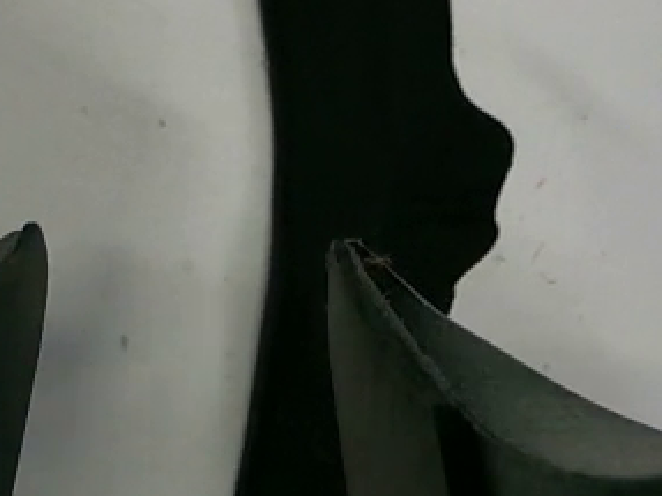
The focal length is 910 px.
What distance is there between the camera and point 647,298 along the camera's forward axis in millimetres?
457

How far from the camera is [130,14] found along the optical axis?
0.621ft

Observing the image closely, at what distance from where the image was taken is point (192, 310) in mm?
220

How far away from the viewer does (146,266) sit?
206 mm

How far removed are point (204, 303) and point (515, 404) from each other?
0.474 ft

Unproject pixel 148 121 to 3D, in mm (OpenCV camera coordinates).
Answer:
(-41, -28, 199)

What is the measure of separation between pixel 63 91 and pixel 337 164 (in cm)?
8.8

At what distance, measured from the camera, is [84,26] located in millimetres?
181

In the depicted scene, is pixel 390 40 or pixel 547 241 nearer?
pixel 390 40

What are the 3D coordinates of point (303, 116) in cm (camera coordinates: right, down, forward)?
(-0.7, -3.4, 23.3)

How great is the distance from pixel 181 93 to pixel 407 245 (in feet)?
0.322

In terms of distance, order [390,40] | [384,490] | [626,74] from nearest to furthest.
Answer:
[384,490] < [390,40] < [626,74]

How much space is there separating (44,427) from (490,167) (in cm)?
17.8

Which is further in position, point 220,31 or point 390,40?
point 390,40

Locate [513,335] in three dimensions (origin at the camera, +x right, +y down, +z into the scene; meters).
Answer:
(0.067, 0.032, 0.353)

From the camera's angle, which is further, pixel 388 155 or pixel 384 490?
pixel 388 155

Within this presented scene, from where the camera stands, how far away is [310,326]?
24.9cm

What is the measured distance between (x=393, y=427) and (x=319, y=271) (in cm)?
15.3

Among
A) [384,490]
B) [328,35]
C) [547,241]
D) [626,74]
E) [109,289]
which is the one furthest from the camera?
[626,74]

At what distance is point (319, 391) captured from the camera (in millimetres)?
257

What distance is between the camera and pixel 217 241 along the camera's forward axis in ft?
0.732

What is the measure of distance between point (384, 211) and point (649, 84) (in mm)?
212

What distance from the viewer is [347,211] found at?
9.94 inches
